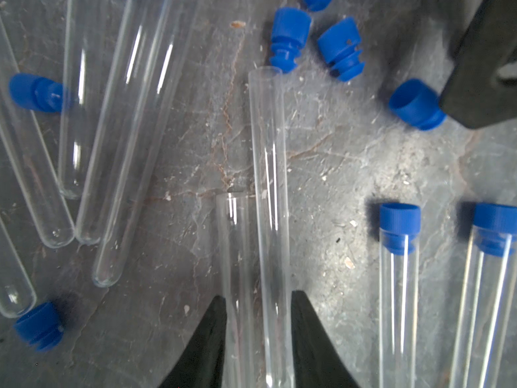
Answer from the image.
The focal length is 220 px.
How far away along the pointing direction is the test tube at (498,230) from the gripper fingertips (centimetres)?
1.3 cm
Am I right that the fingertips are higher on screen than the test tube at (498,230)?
no
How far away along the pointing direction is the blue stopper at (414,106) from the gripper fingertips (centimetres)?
3.3 cm
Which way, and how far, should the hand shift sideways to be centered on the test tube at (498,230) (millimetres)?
102 mm to the right
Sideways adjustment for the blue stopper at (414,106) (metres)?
0.065 m to the right
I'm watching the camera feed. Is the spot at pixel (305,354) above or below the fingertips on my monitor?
below
